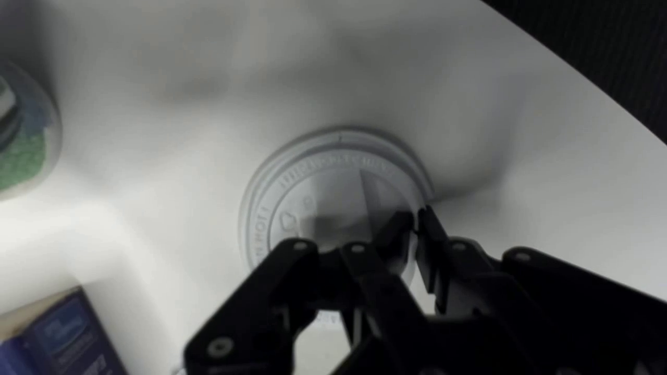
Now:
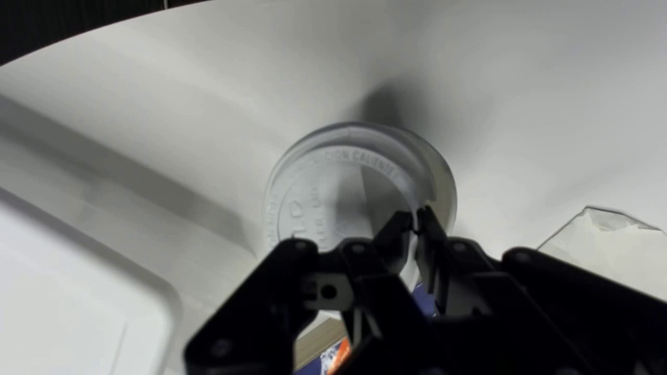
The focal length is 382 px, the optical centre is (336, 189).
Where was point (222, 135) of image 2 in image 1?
out of view
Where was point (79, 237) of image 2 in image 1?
out of view
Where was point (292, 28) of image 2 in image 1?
out of view
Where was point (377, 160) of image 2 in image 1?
moved
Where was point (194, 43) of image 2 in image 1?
out of view
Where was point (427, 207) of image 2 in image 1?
on the gripper
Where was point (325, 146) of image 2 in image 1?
moved
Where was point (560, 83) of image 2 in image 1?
[341, 83]
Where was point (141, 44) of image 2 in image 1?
out of view
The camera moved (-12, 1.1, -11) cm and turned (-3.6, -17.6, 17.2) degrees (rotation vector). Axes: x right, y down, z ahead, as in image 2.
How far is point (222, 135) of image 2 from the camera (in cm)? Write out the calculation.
Same point in image 1: out of view, so can't triangulate
Depth by eye ~ 30.7 cm
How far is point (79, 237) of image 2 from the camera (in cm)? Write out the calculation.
Same point in image 1: out of view, so can't triangulate
Depth by eye ~ 21.4 cm
